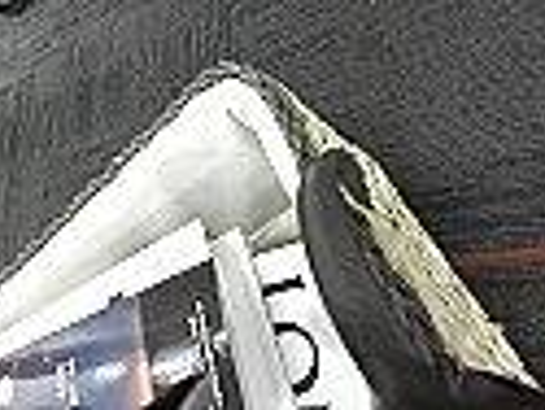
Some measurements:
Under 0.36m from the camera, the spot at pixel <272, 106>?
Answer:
Yes
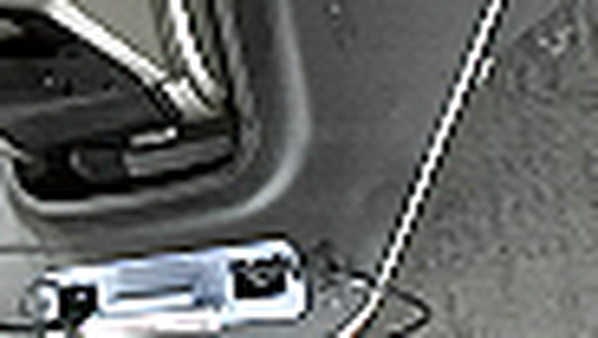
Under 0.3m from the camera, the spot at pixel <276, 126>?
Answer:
No
